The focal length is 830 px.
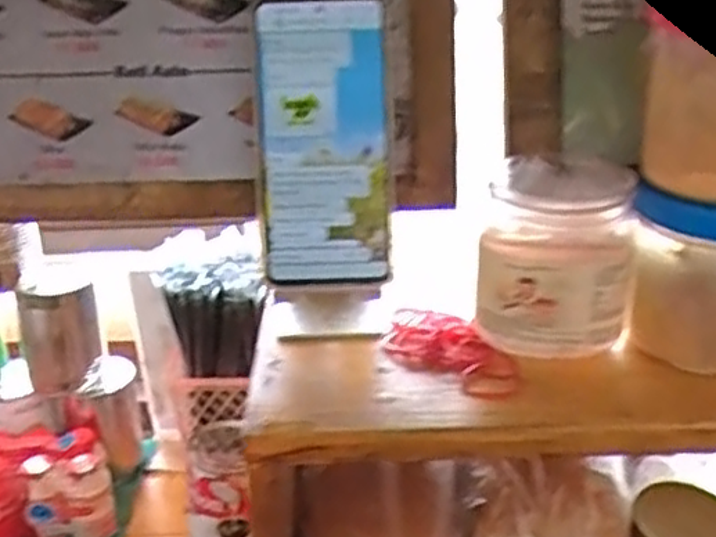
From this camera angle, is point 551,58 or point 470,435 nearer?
point 470,435

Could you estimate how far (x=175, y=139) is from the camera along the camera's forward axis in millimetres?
478

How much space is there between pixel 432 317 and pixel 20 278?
39.8 cm

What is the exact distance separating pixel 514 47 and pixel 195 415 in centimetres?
41.1

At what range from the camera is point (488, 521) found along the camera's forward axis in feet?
1.574

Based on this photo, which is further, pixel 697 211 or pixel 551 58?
pixel 551 58

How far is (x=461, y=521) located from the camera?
1.610 feet

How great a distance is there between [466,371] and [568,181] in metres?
0.124

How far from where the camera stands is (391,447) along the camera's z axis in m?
0.396

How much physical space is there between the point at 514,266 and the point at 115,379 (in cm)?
46.6

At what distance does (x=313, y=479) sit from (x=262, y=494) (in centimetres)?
10.5

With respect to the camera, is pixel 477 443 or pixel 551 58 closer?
pixel 477 443

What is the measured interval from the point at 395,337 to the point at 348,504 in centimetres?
10.3

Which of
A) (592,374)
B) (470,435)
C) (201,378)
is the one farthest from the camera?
(201,378)

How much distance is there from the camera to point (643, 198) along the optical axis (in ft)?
1.373

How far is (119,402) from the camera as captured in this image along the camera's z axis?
764 mm

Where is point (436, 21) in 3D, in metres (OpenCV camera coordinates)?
(0.045, -0.141, 0.474)

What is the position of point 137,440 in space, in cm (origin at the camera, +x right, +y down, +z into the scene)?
(-20.9, 16.3, 78.7)

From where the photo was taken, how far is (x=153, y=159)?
1.560 ft

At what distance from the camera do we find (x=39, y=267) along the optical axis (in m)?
0.699

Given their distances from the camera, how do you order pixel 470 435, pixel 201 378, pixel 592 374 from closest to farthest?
pixel 470 435 < pixel 592 374 < pixel 201 378

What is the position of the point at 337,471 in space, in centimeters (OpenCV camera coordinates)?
(-1.2, 12.2, 49.9)

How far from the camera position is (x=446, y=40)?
1.561 ft
